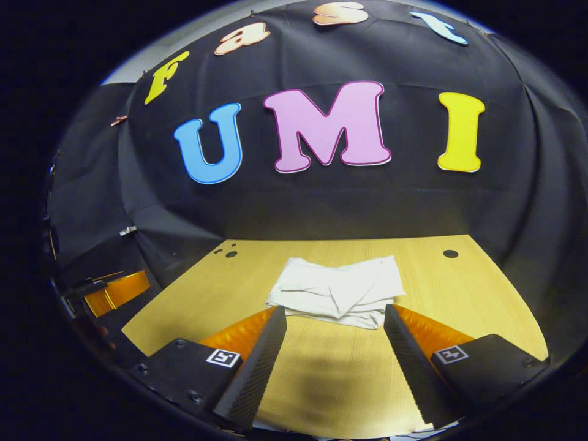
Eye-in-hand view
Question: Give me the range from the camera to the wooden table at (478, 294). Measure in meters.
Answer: Maybe 0.291 m.

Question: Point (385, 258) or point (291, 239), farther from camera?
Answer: That's point (291, 239).

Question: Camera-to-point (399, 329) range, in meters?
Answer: Roughly 0.094 m from the viewpoint.

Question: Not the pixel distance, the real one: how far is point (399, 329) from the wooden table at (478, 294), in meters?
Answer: It's about 0.454 m.

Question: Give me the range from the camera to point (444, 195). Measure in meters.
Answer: That's 0.522 m.

